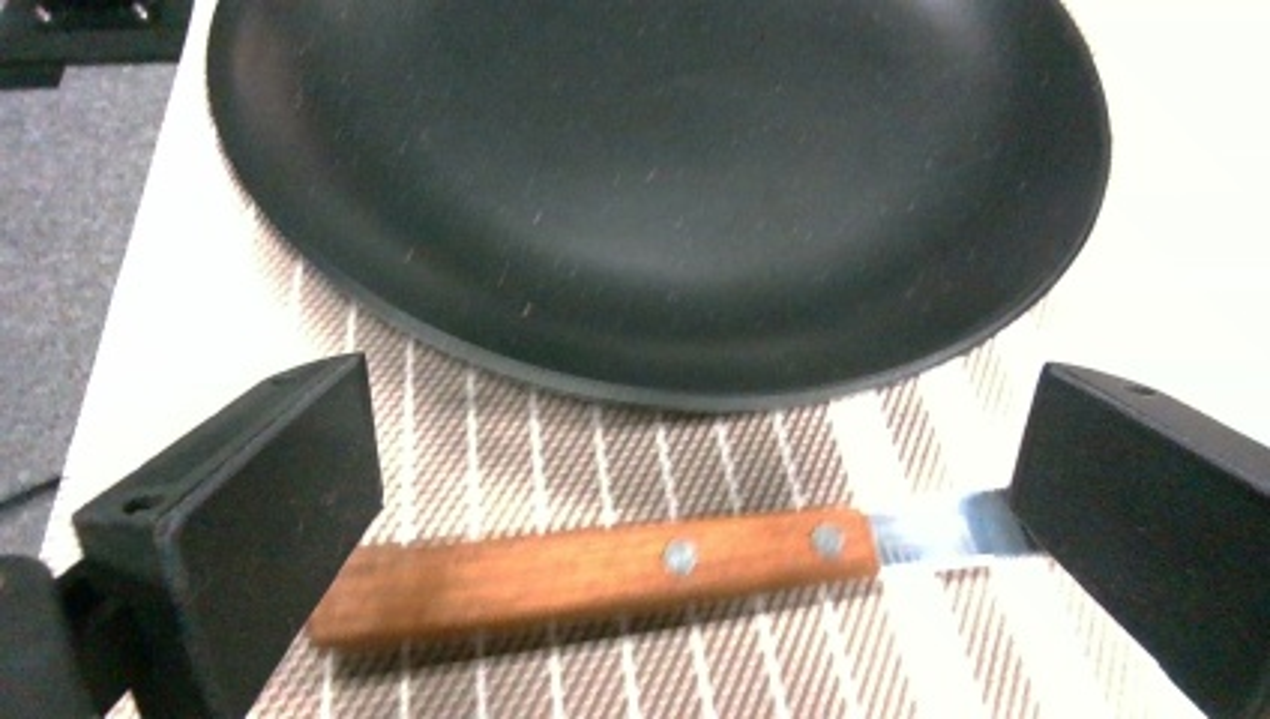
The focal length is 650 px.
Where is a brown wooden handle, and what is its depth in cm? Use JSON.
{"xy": [411, 591], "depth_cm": 10.7}
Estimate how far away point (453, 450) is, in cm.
13.1
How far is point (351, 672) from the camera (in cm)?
11.1
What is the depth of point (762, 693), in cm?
11.4
